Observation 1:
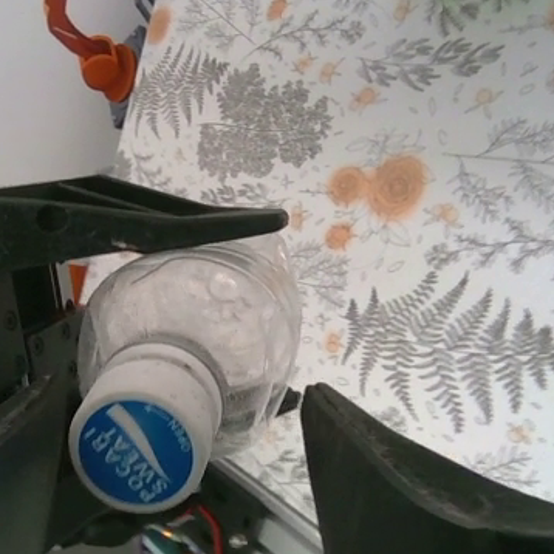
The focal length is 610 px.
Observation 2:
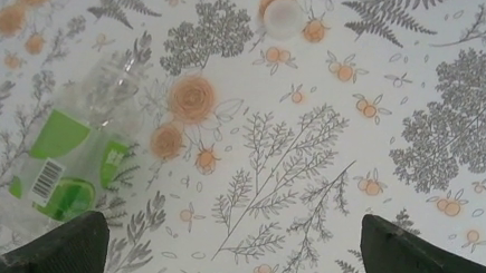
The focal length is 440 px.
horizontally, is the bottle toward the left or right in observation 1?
left
